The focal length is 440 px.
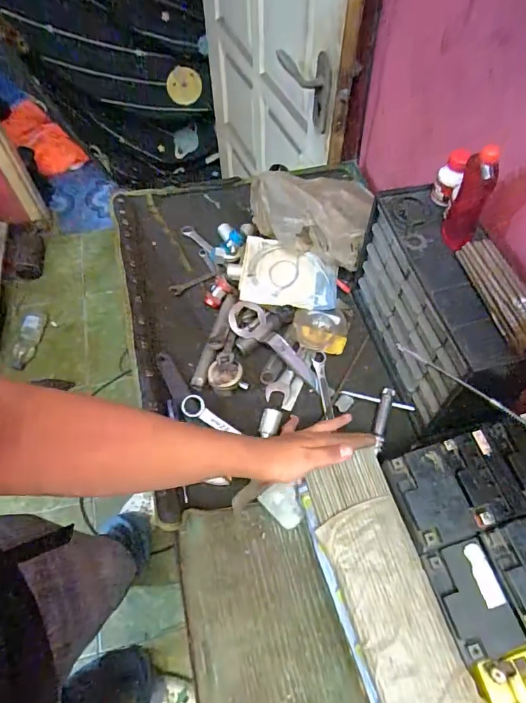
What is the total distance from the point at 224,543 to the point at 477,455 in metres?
0.34

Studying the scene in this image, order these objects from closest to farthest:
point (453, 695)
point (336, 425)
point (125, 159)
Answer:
point (453, 695), point (336, 425), point (125, 159)

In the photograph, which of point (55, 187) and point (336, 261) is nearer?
point (336, 261)

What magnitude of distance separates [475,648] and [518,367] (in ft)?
0.99

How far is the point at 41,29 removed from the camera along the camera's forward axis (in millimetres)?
1471

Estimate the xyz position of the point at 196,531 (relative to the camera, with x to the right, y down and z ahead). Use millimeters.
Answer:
(-86, 235, 576)

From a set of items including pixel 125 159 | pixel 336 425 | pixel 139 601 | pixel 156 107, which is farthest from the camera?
pixel 125 159

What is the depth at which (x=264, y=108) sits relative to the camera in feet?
3.93

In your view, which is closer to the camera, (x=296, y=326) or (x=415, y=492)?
(x=415, y=492)

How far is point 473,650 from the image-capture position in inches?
17.33

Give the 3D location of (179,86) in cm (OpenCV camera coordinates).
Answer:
(-28.9, -93.0, 158.6)

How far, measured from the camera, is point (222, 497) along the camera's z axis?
0.59 meters

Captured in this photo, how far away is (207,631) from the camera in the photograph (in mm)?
524

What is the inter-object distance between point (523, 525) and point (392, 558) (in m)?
0.15

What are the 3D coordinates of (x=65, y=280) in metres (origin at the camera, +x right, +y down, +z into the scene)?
(-0.826, -0.298, 1.917)

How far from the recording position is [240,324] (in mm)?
726

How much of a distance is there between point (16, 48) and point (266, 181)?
133.1 cm

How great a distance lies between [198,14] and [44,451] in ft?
5.60

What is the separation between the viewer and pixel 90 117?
6.041 feet

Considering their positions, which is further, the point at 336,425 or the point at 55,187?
the point at 55,187

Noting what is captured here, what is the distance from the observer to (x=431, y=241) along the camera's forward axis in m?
0.56

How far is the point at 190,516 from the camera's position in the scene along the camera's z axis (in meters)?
0.58

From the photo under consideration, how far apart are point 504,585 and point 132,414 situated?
43.3 centimetres
